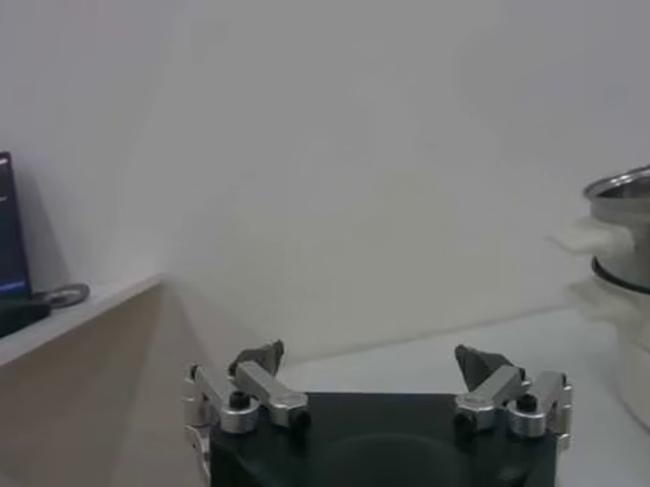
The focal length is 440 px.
distance from camera to the surface at x=311, y=249: 27.4 inches.
camera depth of the surface at x=15, y=402: 33.5 inches.
the surface at x=466, y=307 distance from lens: 26.2 inches.
spatial distance the surface at x=54, y=290 to the surface at x=482, y=84: 26.5 inches.
the surface at x=392, y=94 range from camera: 25.2 inches.
camera depth of the surface at x=54, y=290: 24.9 inches.
depth of the surface at x=192, y=66: 27.0 inches.
the surface at x=482, y=84 camera depth: 24.3 inches.
